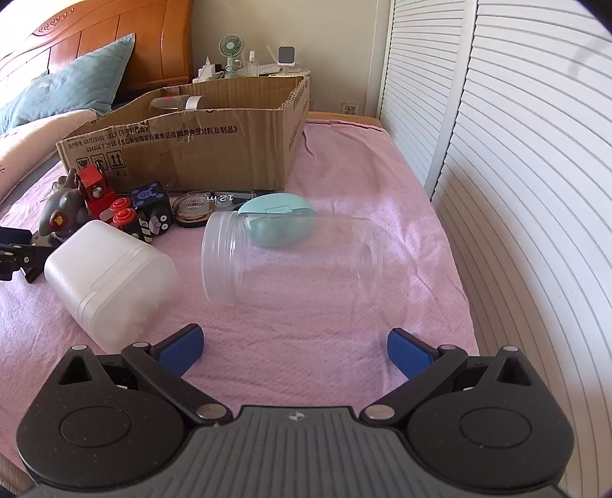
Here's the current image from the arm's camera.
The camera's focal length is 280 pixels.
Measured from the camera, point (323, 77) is 112.1 centimeters away.
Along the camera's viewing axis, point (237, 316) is 16.2 centimeters out.
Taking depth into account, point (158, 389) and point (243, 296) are 11.0 centimeters apart.
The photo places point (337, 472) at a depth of 3.9 centimeters.
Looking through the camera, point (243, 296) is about 17.2 centimeters away.
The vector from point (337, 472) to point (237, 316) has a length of 12.9 centimeters.
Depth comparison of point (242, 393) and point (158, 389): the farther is point (242, 393).
